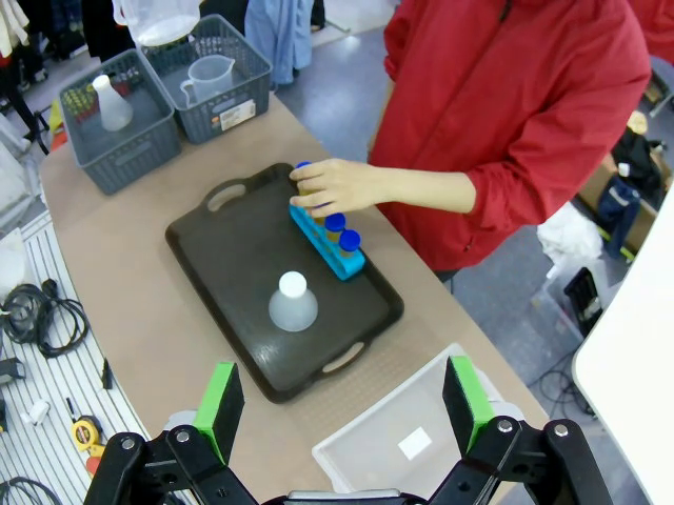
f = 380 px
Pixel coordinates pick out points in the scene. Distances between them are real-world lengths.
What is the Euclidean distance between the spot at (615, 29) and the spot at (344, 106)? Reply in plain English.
The Euclidean distance from the spot at (615, 29) to the spot at (344, 106) measures 1.877 m.
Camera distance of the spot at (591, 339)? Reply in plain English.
The camera is separated from the spot at (591, 339) by 0.697 m.
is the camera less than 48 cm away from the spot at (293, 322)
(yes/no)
No.
